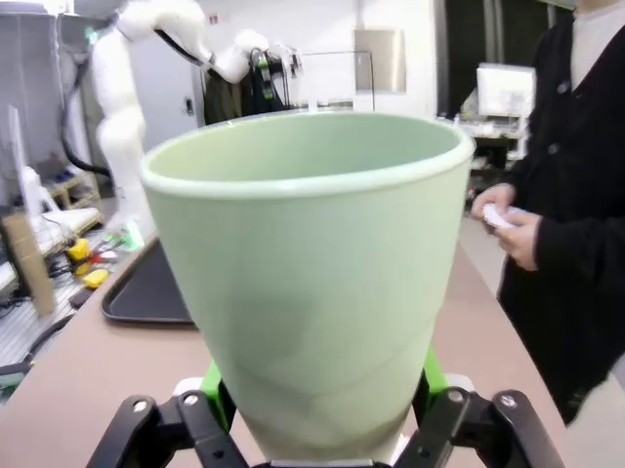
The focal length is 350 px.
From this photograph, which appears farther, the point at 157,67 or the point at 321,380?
the point at 157,67

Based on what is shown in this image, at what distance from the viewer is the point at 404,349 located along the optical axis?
0.082 meters

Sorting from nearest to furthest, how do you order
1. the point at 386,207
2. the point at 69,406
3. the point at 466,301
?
the point at 386,207, the point at 69,406, the point at 466,301

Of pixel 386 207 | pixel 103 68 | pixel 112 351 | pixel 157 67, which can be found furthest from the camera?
pixel 157 67

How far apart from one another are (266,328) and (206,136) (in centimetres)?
6.3

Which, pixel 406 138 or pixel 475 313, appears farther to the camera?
pixel 475 313

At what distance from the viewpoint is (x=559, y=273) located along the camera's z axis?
0.404m

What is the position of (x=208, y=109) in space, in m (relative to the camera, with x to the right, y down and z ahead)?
(-1.226, -1.565, 3.786)

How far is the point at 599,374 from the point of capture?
0.414 m

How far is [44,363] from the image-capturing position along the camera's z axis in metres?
0.341

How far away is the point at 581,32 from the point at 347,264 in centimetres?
63.7

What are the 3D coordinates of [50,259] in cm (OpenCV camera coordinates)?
(-74.9, 4.6, 80.4)

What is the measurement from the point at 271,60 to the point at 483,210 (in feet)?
2.430

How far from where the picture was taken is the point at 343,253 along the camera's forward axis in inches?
2.46

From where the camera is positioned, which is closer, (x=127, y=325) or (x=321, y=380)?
(x=321, y=380)

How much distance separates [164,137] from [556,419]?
453.1cm

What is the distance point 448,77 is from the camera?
373.2 centimetres

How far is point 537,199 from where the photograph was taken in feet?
1.599

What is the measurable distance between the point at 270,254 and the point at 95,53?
3.258ft

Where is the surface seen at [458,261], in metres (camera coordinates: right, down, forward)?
(0.220, 0.028, 0.506)

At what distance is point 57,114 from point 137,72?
1273 millimetres

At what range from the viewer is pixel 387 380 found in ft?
0.282

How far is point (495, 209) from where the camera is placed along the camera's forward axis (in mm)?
522
